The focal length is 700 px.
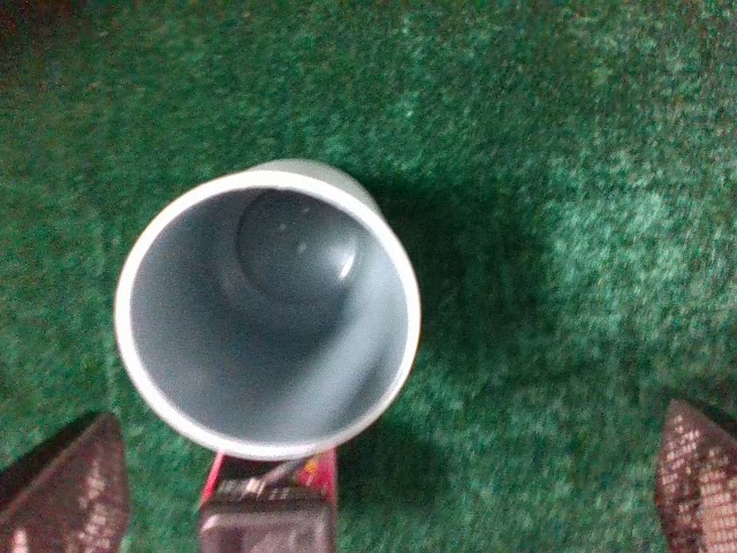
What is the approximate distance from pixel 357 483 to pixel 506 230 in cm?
12.2

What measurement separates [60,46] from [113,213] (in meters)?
0.061

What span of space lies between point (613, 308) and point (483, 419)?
2.73 inches

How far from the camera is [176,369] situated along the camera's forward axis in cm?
18.5

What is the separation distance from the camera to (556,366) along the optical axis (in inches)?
11.30

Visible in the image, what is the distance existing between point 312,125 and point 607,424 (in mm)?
171

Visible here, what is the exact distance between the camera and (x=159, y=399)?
17.2cm

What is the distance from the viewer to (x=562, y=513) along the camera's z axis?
0.994 ft

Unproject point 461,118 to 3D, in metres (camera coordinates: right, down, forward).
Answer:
(0.034, -0.059, 0.262)

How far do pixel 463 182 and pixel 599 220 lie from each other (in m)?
0.055

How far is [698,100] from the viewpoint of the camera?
0.265 meters

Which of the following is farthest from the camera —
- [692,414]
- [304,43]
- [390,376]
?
[304,43]

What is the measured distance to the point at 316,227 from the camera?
268 mm

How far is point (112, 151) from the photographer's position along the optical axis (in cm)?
25.9

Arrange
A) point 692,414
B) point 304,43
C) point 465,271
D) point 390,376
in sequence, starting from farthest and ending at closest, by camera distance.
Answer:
1. point 465,271
2. point 304,43
3. point 390,376
4. point 692,414

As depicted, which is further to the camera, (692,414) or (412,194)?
(412,194)

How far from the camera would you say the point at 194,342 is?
0.203 m

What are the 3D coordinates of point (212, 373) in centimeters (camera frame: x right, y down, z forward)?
(-4.5, 2.7, 19.8)

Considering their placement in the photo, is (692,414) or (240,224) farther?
(240,224)

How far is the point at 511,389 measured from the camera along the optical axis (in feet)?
0.947

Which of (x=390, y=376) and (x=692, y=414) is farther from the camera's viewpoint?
(x=390, y=376)

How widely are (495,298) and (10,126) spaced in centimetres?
19.2

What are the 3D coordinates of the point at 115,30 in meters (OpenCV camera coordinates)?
(-0.090, -0.087, 0.250)
